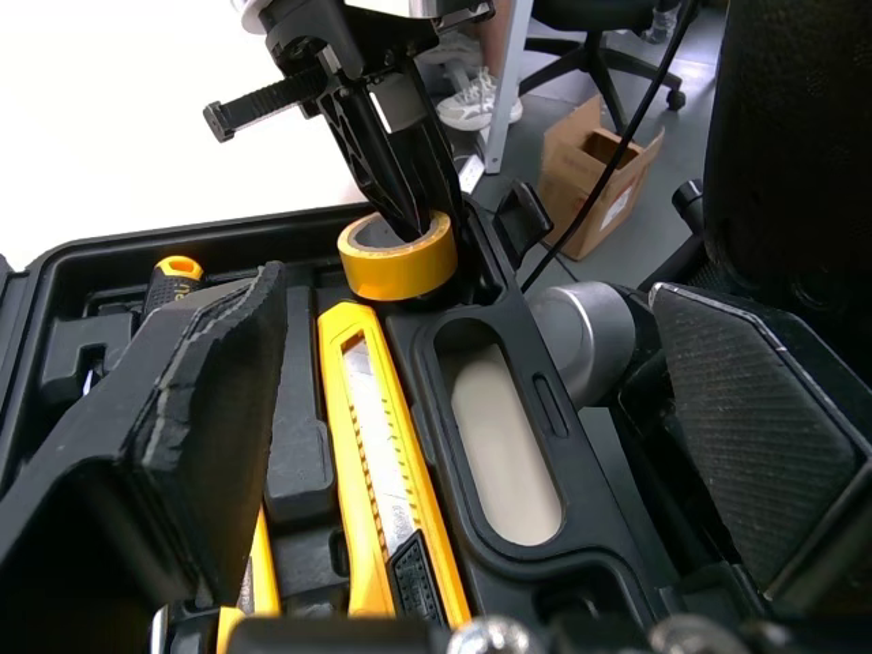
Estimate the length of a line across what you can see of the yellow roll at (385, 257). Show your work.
Physical span ≈ 5.0 cm
Edge pixels: (341, 259), (456, 254)
Span in the image = sqrt((456 - 341)^2 + (259 - 254)^2) = 115 px
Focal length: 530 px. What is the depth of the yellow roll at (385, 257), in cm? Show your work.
Distance = focal length * physical span / span in the image = 530 * 5.0 / 115 = 23.0 cm
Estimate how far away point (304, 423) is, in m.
0.195
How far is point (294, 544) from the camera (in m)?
0.170
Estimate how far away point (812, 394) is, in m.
0.063
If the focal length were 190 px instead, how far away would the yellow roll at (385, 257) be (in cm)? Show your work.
Distance = focal length * physical span / span in the image = 190 * 5.0 / 115 = 8.3 cm
